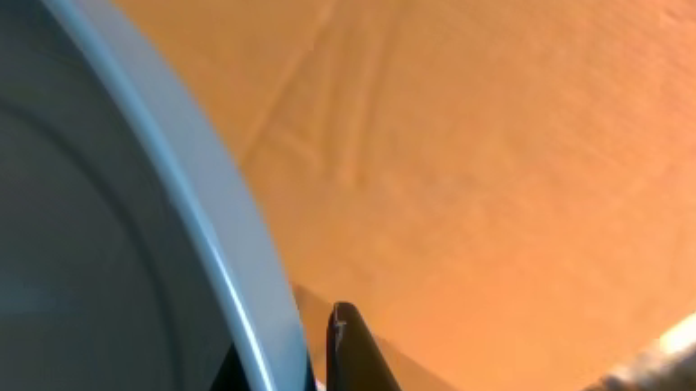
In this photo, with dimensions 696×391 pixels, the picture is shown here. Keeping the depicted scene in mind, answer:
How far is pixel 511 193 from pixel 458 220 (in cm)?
5.4

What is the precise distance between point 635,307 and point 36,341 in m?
0.534

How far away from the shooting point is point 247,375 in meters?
0.064

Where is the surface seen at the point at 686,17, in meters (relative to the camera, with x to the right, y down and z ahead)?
(0.231, -0.122, 0.404)

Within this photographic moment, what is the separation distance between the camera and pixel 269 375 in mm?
64

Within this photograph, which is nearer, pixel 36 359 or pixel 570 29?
pixel 36 359

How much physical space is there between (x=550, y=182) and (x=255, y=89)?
0.874ft

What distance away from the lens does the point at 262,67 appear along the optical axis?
0.505 m

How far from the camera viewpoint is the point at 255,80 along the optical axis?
20.23 inches

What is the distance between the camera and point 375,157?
1.722 feet

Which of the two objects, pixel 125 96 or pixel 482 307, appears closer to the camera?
pixel 125 96

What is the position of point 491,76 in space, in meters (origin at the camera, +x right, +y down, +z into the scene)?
(0.111, -0.093, 0.459)

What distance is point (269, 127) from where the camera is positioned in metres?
0.537

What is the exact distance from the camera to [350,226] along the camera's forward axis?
57.5 cm

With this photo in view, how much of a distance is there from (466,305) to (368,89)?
0.797ft

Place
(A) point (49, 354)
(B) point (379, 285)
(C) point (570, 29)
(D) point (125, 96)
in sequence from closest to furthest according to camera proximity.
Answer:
1. (D) point (125, 96)
2. (A) point (49, 354)
3. (C) point (570, 29)
4. (B) point (379, 285)

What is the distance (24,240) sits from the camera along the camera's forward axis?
129 mm

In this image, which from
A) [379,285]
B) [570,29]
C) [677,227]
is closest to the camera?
[570,29]

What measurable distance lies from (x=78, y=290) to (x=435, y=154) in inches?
16.07

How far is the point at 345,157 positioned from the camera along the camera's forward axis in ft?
1.750

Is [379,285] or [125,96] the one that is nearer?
[125,96]

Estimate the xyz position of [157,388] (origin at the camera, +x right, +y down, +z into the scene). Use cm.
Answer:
(-4.1, 4.1, 12.6)

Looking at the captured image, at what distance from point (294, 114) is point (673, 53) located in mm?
297
